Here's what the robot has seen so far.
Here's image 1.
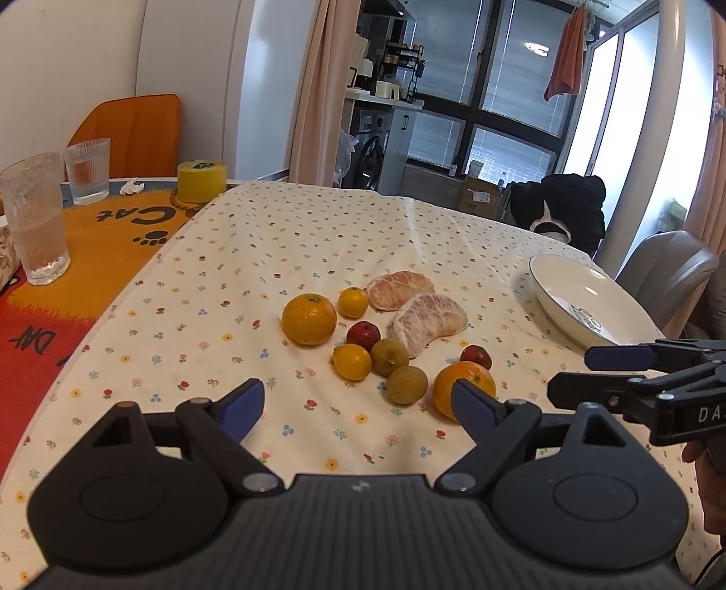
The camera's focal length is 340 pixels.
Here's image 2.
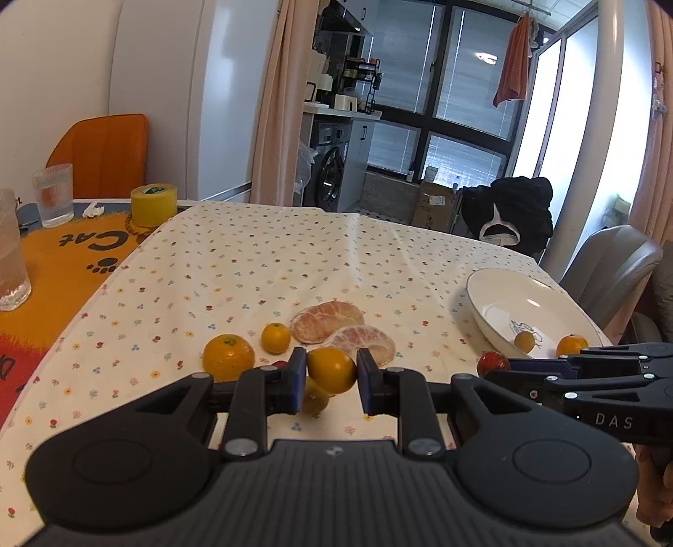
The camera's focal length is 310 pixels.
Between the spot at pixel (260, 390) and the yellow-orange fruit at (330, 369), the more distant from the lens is the yellow-orange fruit at (330, 369).
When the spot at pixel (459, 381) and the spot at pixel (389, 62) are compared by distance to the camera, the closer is the spot at pixel (459, 381).
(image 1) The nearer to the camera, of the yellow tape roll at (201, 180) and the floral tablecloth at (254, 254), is the floral tablecloth.
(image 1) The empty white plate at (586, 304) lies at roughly 381 millimetres from the camera.
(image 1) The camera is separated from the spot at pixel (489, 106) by 2285 millimetres.
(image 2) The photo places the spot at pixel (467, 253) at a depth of 526 millimetres.
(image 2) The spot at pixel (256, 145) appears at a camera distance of 1114 millimetres.
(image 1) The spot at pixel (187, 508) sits 47 millimetres from the camera.
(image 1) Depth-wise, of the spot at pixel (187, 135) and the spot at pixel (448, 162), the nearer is the spot at pixel (187, 135).
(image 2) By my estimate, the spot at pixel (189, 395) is 80 millimetres from the camera.
